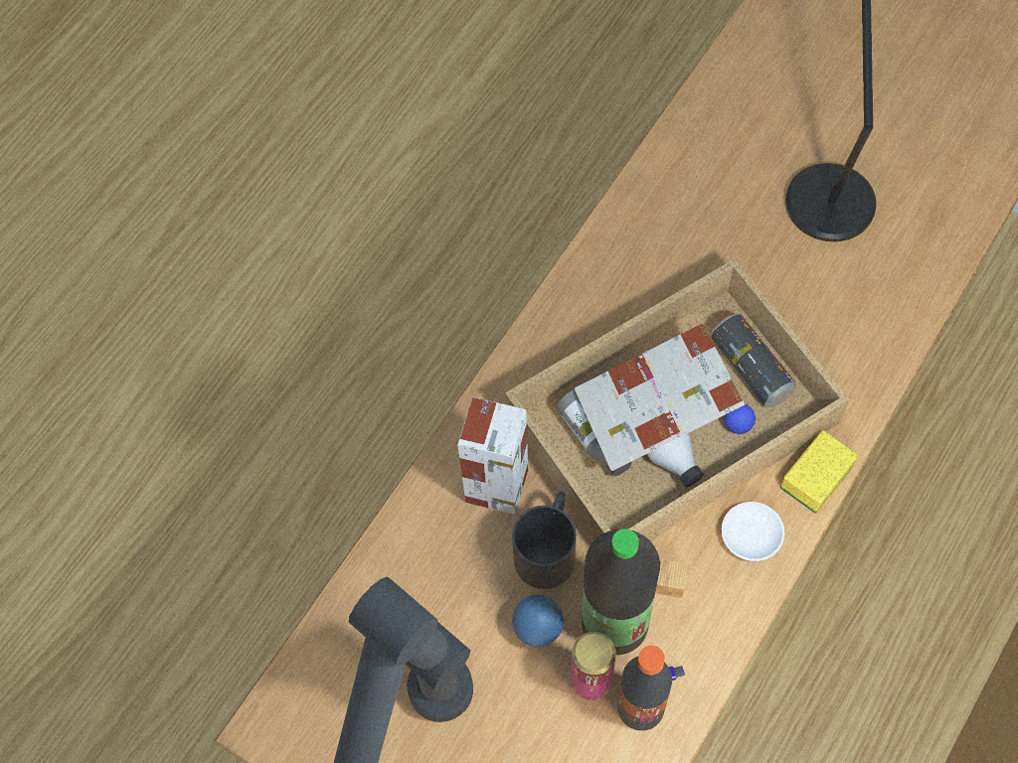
straight-line distance the can located at (593,666) to the mug located at (545,544) - 0.25 meters
the mug located at (545,544) camera depth - 2.06 meters
the ball located at (740,419) range from camera - 2.09 meters
